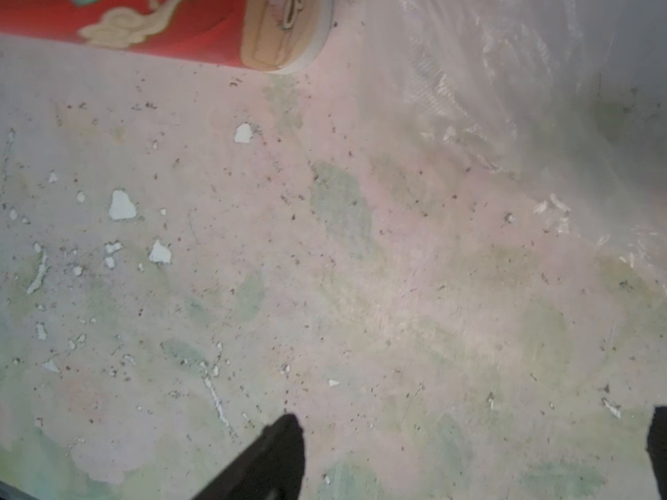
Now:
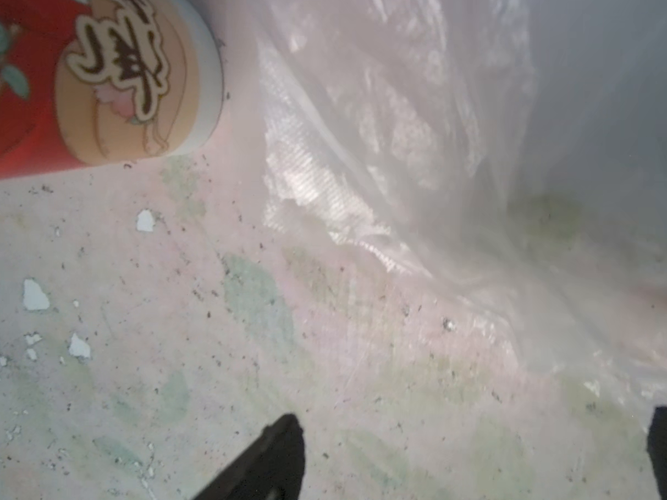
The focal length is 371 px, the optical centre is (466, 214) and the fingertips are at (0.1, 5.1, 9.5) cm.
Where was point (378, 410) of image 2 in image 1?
[440, 297]
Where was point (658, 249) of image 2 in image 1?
out of view
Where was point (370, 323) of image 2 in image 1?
[441, 219]
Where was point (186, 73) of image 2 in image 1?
out of view
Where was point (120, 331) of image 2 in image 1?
[204, 236]
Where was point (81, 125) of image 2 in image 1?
[254, 19]
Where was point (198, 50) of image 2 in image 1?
out of view
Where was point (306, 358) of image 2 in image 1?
[380, 253]
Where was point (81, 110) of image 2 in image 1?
[257, 7]
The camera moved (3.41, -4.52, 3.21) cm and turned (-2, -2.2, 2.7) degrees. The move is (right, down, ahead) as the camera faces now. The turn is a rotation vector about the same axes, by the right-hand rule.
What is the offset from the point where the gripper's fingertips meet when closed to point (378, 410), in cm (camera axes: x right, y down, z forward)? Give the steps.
Same point in image 1: (440, 297)
Lens distortion: small
Corrected for the turn = (440, 297) rotated by (2, 2.2, -2.7) degrees = (458, 284)
Disparity in y = 284 − 410 = -126 px
Pixels from centre = 284 − 214 = 70 px
Depth = (focal length × move down − pixels from centre × move ahead) ÷ disparity = (371 × (-4.52) − 70 × 3.21) ÷ (-126) = (-1676.92 − 224.7) ÷ (-126) = -1901.62 ÷ (-126) = 15.1 cm
Right of the camera ≈ -3.6 cm
Down from the camera ≈ 7.4 cm
From the fingertips = (right, down, depth) − fingertips = (-3.6, 7.4, 15.1) − (0.1, 5.1, 9.5) = (-3.7, 2.3, 5.6) cm
Would the fingertips close on that exact spot? no
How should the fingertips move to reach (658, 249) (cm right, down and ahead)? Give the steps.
Same point in image 1: out of view, so can't triangulate
Depth by eye ≈ 11.8 cm
Right of the camera = (x − centre x) × depth ÷ focal length = (658 − 466) × 11.8 ÷ 371 = 6.1 cm
Down from the camera = (y − centre y) × depth ÷ focal length = (249 − 214) × 11.8 ÷ 371 = 1.1 cm
From the fingertips = (right, down, depth) − fingertips = (6.1, 1.1, 11.8) − (0.1, 5.1, 9.5) = (6.0, -4.0, 2.3) cm
Would the fingertips close on that exact spot? no
